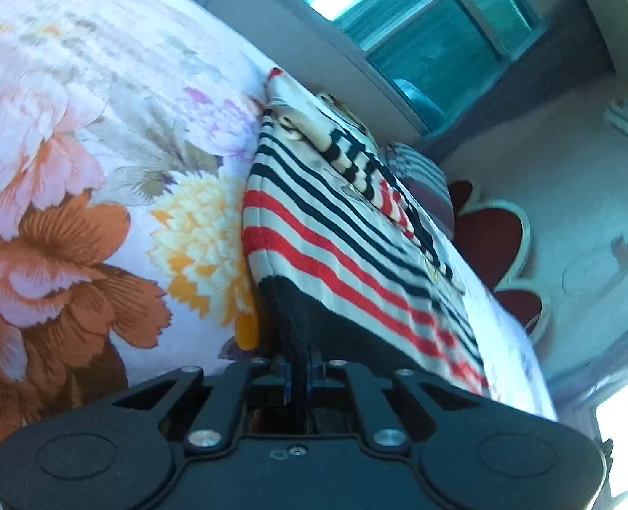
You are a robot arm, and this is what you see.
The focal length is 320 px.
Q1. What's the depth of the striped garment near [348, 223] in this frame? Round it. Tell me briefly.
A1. About 28 centimetres from the camera.

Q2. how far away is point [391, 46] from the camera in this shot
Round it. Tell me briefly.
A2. Estimated at 169 centimetres.

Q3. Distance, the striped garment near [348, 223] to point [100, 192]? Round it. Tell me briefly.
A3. Looks like 21 centimetres.

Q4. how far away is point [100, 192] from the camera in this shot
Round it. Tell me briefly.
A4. Around 12 centimetres.

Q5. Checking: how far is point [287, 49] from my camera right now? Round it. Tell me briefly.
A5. I'd say 160 centimetres.

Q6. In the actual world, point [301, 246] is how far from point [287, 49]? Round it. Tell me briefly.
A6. About 187 centimetres, straight-line.

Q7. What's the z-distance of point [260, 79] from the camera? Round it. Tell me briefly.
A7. Roughly 37 centimetres from the viewpoint.

